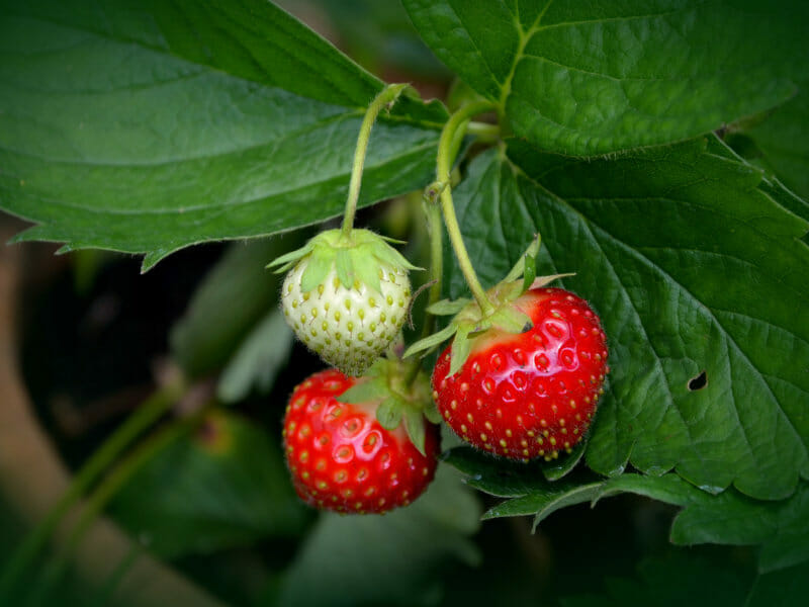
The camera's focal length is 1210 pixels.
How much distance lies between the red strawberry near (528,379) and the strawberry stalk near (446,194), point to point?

My estimate is 3.1 centimeters.

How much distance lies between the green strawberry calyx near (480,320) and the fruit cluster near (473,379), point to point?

My estimate is 0.9 centimeters.

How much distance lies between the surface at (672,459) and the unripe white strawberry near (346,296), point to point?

My estimate is 5.4 centimeters.

